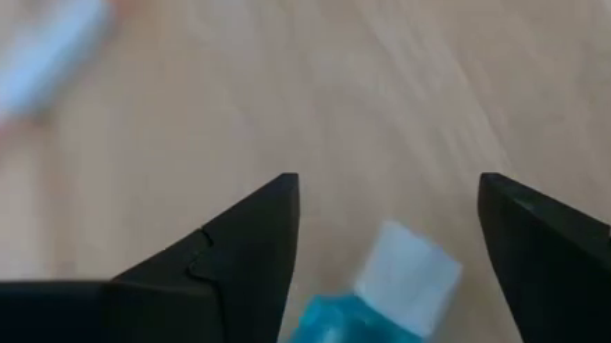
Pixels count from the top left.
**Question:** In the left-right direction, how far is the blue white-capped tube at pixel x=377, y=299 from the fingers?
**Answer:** 0.2 cm left to line up with the blue white-capped tube at pixel x=377, y=299.

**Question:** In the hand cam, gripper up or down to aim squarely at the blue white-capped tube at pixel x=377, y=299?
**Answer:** Down, in the image.

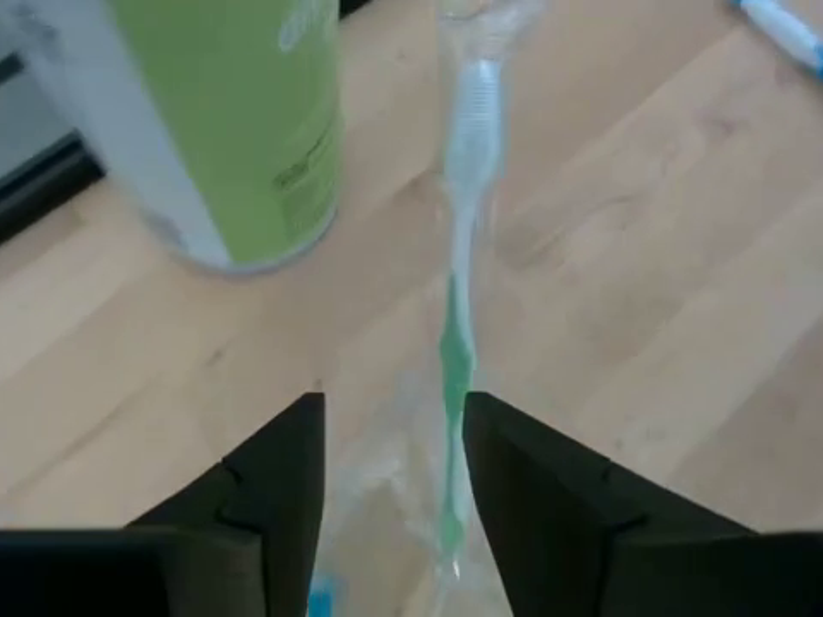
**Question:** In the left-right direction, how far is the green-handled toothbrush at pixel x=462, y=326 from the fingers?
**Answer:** 4.8 cm right to line up with the green-handled toothbrush at pixel x=462, y=326.

